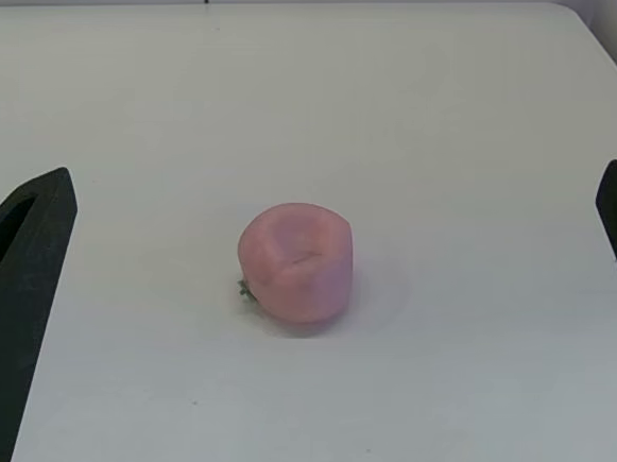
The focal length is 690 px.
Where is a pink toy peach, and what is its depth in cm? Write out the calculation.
Position in the image: (295, 261)
Edges: (295, 203), (295, 328)
Span in the image = 328 - 203 = 125 px
Physical span ~ 6.6 cm
Depth = focal length * physical span / span in the image = 690 * 6.6 / 125 = 36.4 cm
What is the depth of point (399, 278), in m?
0.394
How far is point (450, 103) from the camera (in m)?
0.543
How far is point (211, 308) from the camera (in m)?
0.382
